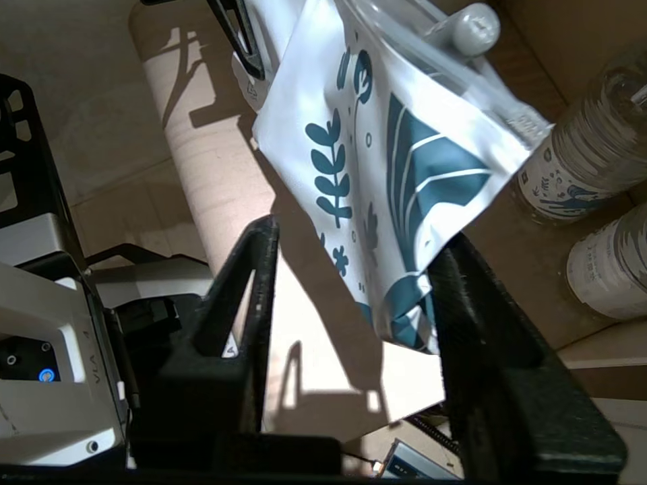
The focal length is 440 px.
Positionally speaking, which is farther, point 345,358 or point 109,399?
point 109,399

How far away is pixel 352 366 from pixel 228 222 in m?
0.162

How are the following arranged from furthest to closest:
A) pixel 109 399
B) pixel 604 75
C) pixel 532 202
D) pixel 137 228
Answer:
pixel 137 228
pixel 109 399
pixel 532 202
pixel 604 75

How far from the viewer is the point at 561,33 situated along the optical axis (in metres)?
0.391

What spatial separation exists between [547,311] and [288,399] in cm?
22.3

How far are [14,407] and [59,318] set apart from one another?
0.144 meters

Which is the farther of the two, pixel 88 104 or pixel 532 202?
pixel 88 104

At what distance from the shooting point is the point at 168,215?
1258mm

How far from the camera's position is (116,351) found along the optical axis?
613 millimetres

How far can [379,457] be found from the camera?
1.035m

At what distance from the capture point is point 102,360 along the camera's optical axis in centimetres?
50.4

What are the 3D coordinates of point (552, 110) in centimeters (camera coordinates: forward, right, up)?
(40.9, 21.4, 12.3)

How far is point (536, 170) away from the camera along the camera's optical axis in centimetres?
33.8

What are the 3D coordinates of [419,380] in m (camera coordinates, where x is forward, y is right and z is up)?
(0.345, 0.076, -0.109)

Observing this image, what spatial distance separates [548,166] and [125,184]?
49.17 inches

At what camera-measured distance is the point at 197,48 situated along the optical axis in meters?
0.439

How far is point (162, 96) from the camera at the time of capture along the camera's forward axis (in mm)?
431

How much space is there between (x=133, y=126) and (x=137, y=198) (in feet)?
0.845

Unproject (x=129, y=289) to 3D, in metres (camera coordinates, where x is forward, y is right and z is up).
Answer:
(0.927, -0.417, -0.102)

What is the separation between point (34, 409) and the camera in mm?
338

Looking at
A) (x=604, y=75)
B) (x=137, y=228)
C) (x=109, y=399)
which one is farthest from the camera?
(x=137, y=228)

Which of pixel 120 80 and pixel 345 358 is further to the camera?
pixel 120 80

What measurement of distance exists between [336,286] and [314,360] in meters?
0.062
